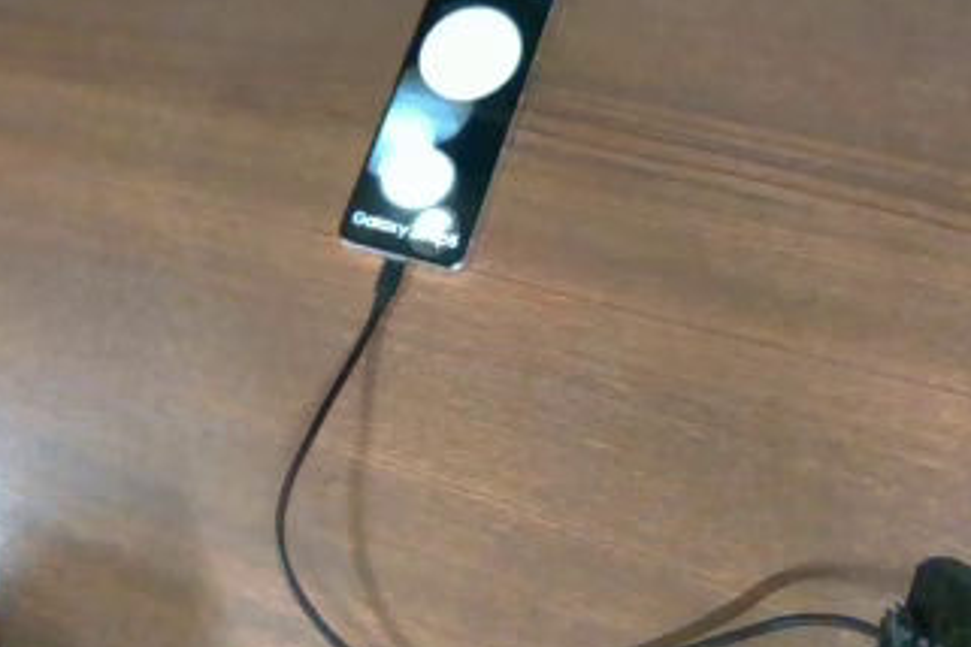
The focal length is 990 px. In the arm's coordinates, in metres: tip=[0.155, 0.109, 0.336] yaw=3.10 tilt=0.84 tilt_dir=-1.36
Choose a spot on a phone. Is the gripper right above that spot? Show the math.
Phone: at (421, 191)
Spot straight below the gripper: (663, 622)
Gap right in the image ≈ -0.107 m
Gap up in the image ≈ 0.206 m
Image right, in the arm's axes = (cos(yaw), sin(yaw)) = (cos(3.10), sin(3.10)) = (-0.999, 0.042)
Image up, in the arm's axes = (-sin(yaw), cos(yaw)) = (-0.042, -0.999)
Move = gap right × image right + gap up × image up = -0.107 × (-0.999, 0.042) + 0.206 × (-0.042, -0.999) = (0.098, -0.210) m
Target = tip + move = (0.155, 0.109) + (0.098, -0.210) = (0.253, -0.101) m
Length of the move = √(0.098² + (-0.210)²) = 0.232 m
Lined up (within 0.02 m)? 0.232 ≥ 0.02, so no
